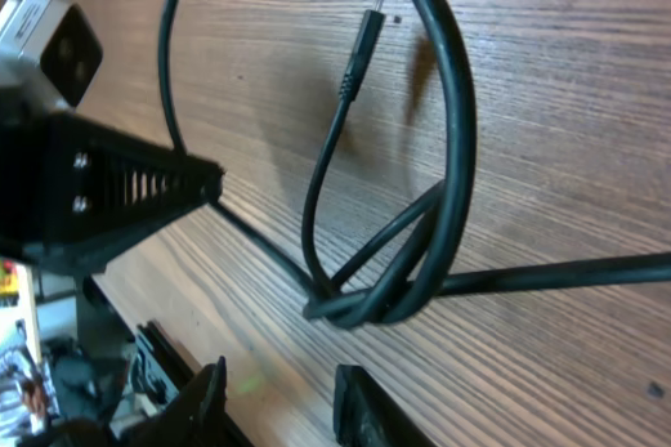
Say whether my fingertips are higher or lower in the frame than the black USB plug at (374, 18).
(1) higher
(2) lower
2
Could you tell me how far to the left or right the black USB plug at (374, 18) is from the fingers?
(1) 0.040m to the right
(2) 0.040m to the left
1
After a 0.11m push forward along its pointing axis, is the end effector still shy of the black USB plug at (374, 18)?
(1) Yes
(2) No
1
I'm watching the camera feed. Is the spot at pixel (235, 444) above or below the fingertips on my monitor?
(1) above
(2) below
2
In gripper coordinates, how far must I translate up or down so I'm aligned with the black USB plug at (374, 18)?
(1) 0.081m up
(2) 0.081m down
1
